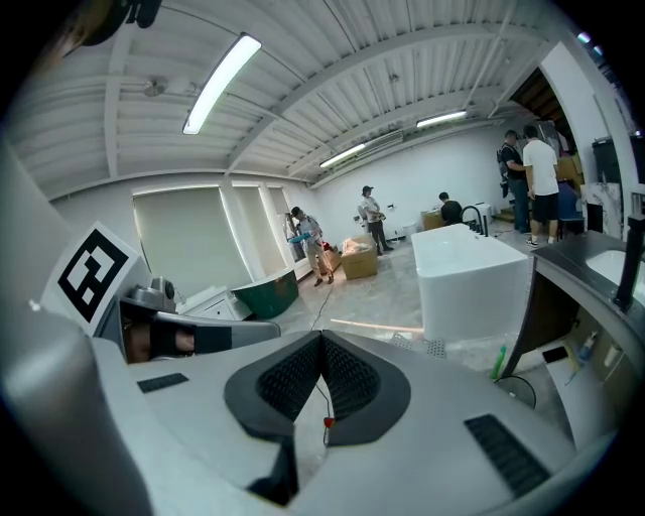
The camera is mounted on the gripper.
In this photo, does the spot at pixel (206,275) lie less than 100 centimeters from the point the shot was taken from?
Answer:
nope
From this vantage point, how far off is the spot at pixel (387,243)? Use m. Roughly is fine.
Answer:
About 4.38 meters from the camera.
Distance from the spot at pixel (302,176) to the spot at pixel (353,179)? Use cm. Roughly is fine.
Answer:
Around 158 centimeters, point to point.
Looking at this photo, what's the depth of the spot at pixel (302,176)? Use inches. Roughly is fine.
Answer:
Roughly 170 inches from the viewpoint.
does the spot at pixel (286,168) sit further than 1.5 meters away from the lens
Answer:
yep
